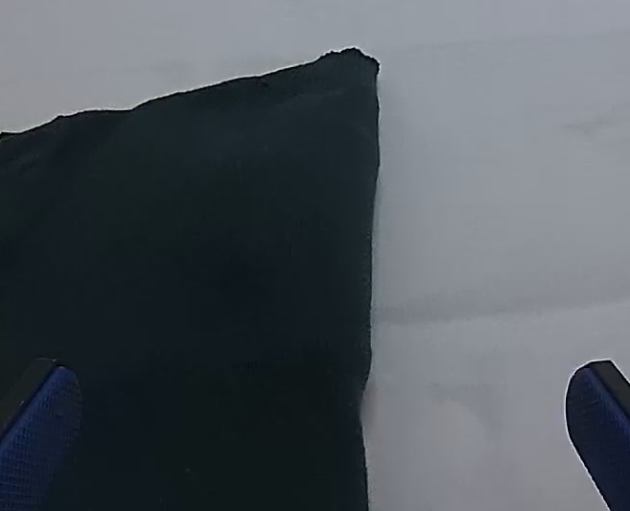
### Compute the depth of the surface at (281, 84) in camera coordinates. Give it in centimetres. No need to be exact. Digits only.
40

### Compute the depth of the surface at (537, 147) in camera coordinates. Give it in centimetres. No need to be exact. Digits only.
37

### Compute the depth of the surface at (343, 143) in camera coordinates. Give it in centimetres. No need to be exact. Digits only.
34

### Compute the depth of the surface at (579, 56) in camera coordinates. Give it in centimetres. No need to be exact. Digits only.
42

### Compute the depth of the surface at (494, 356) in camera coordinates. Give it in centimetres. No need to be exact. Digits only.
30

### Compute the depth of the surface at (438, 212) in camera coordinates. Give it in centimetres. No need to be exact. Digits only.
35

